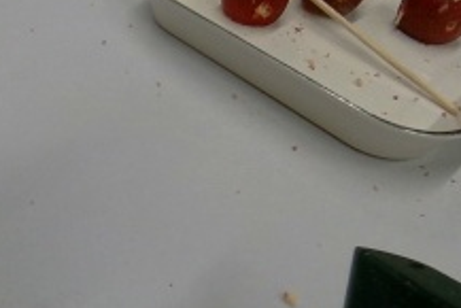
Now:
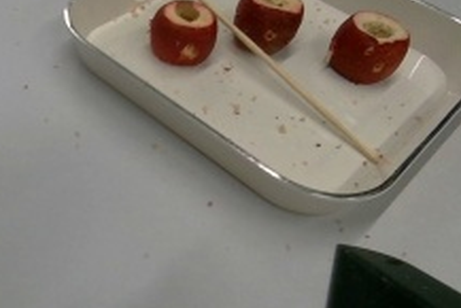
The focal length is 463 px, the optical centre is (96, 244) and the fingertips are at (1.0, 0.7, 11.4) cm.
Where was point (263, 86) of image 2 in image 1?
[335, 44]
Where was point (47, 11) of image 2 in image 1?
out of view
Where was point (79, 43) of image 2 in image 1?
[157, 0]
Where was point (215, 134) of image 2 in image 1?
[301, 76]
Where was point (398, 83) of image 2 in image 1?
out of view
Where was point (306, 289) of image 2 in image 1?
[399, 226]
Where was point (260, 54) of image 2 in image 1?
[332, 13]
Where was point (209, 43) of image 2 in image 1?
[283, 1]
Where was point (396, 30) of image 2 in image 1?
out of view
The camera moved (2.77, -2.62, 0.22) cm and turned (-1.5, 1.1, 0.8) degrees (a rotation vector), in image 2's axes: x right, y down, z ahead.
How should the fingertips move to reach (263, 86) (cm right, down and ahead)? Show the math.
Match in image 1: (335, 44)
Lens distortion: small
With the camera's turn undone = (335, 44) rotated by (1.5, -1.1, -0.8) degrees = (324, 28)
Shift in x = 324 − 263 = 61 px
Pixels from centre = 324 − 96 = 228 px
Depth = (focal length × move right − pixels from centre × move ahead) ÷ shift = (463 × 2.77 − 228 × 0.22) ÷ 61 = (1282.51 − 50.16) ÷ 61 = 1232.35 ÷ 61 = 20.2 cm
Right of the camera ≈ 7.4 cm
Down from the camera ≈ -7.0 cm
Offset = (right, down, depth) − fingertips = (7.4, -7.0, 20.2) − (1.0, 0.7, 11.4) = (6.4, -7.7, 8.8) cm
Between the fingers? no
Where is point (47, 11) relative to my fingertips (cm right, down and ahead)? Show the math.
Match in image 1: out of view, so can't triangulate
Depth ≈ 22.5 cm
Right of the camera = (x − centre x) × depth ÷ focal length = (47 − 96) × 22.5 ÷ 463 = -2.4 cm
Down from the camera = (y − centre y) × depth ÷ focal length = (11 − 244) × 22.5 ÷ 463 = -11.3 cm
Offset = (right, down, depth) − fingertips = (-2.4, -11.3, 22.5) − (1.0, 0.7, 11.4) = (-3.4, -12.0, 11.1) cm
Between the fingers? no
